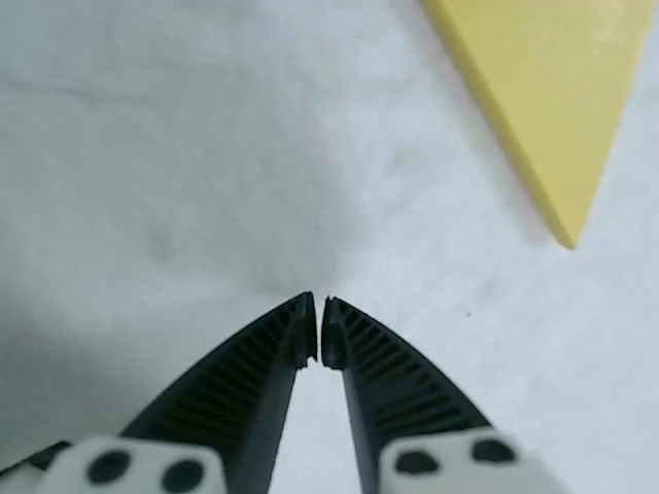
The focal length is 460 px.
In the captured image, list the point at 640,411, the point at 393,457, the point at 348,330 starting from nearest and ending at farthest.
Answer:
1. the point at 393,457
2. the point at 348,330
3. the point at 640,411

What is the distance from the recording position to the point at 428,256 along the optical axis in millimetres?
133

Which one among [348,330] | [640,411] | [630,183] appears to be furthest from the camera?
[640,411]

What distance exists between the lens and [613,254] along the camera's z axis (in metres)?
0.138

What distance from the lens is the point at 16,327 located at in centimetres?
13.4

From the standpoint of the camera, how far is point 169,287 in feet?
0.433

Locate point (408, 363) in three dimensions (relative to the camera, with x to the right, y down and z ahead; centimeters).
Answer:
(1.4, 2.5, 9.9)

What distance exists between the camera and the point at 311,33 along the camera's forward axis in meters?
0.113

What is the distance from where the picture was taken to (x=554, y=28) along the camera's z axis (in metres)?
0.109

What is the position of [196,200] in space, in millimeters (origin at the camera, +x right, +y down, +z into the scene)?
(-39, -13, 124)

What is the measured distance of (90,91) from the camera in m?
0.114

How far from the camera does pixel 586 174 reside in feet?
0.397

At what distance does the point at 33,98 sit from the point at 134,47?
0.094ft

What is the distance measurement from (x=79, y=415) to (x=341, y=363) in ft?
0.294

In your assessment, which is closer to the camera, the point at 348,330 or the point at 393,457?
the point at 393,457

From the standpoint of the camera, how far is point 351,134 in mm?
121

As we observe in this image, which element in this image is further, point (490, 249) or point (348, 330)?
point (490, 249)

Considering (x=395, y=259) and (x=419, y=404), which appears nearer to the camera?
(x=419, y=404)

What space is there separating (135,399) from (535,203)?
132mm

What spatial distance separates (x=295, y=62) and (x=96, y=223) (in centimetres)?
6.8

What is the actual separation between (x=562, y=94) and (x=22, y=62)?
131 mm

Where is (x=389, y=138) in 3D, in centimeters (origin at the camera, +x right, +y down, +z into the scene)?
(1.3, -2.9, 12.2)

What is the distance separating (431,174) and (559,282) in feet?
0.173
